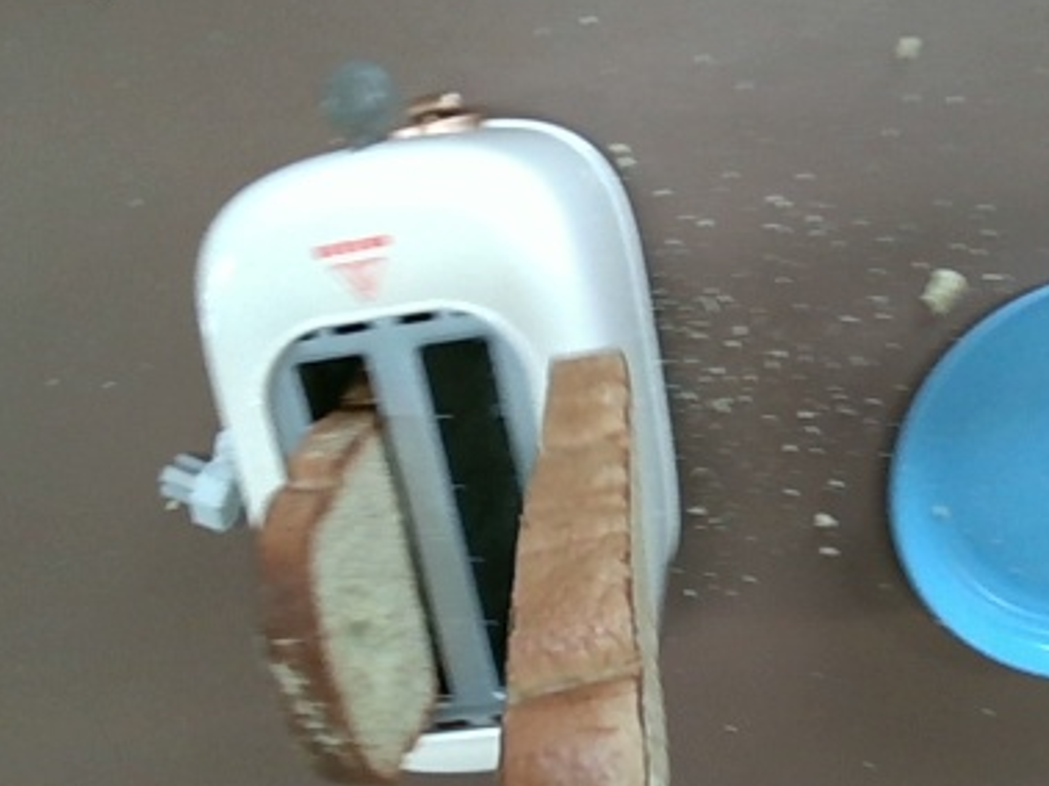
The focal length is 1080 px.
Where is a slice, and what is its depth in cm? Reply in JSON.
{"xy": [344, 610], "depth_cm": 31.5}
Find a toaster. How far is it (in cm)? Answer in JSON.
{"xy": [424, 264], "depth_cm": 32.8}
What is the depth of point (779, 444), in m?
0.508
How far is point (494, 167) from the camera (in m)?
0.330
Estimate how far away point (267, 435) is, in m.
0.349
